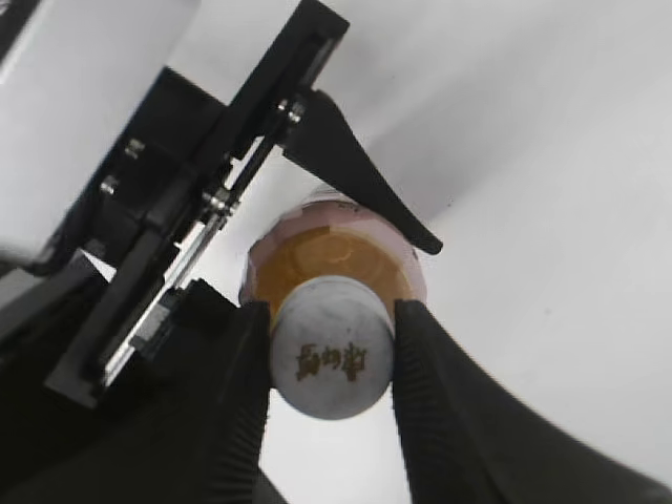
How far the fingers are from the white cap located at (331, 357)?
0.7 centimetres
